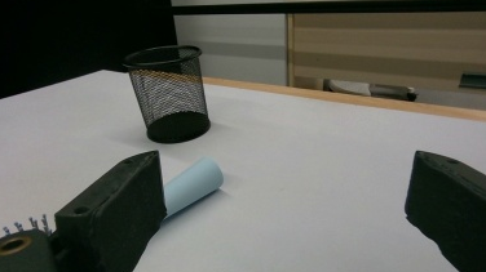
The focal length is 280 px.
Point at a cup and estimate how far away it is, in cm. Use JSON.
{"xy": [163, 67], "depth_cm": 29.3}
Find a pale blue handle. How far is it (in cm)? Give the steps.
Position in the image: (199, 181)
Endpoints: (182, 173), (198, 199)
Span in the image = sqrt((198 - 182)**2 + (199 - 173)**2) = 31 px
True span ~ 2.6 cm
Distance from the camera = focal length * true span / span in the image = 280 * 2.6 / 31 = 23.5 cm
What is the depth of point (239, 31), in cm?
158.0
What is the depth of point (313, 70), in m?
1.52
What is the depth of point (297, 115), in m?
0.39
